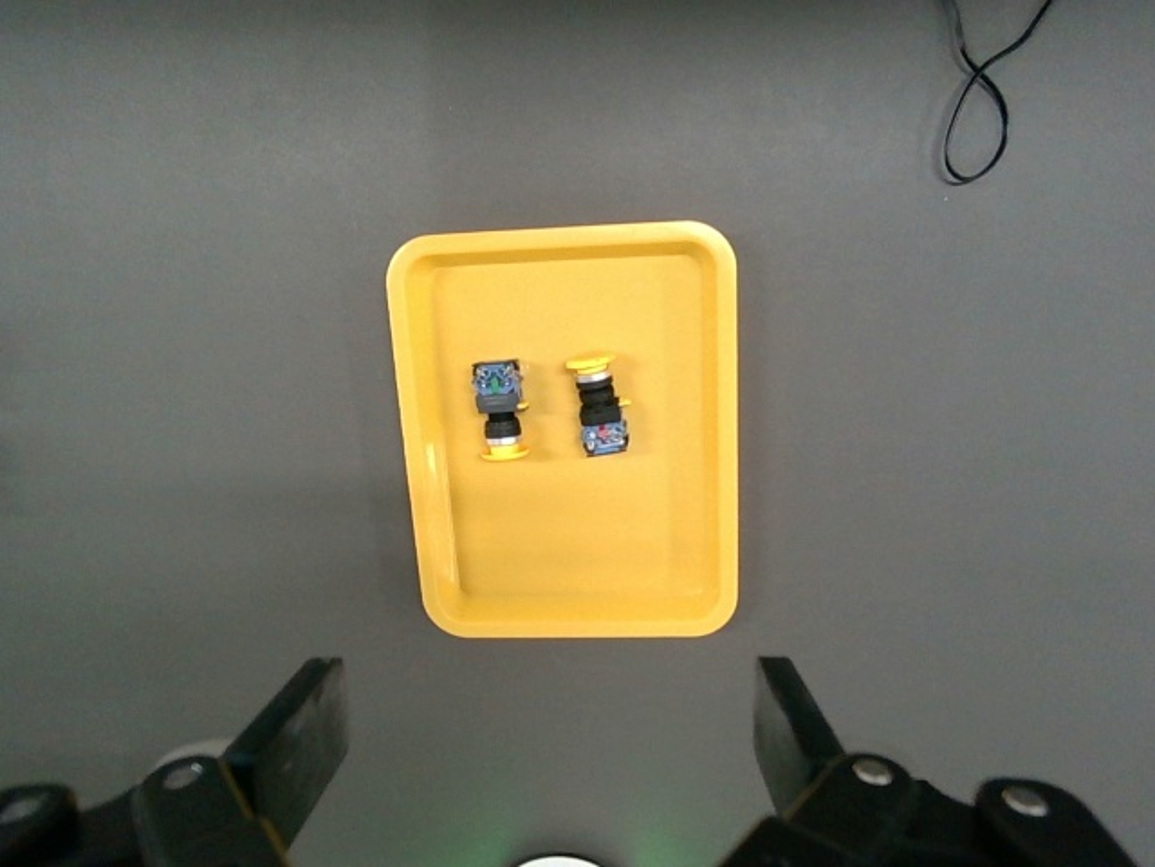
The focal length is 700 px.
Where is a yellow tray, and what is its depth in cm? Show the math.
Location: (554, 542)
Opposite edges: (560, 228), (567, 634)
Size in the image = sqrt((567 - 560)^2 + (634 - 228)^2) = 406 px
Physical size ≈ 33.5 cm
Distance from the camera = focal length * physical size / size in the image = 700 * 33.5 / 406 = 57.8 cm
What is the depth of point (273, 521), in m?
0.63
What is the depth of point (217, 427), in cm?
61.3
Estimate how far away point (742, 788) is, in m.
0.65
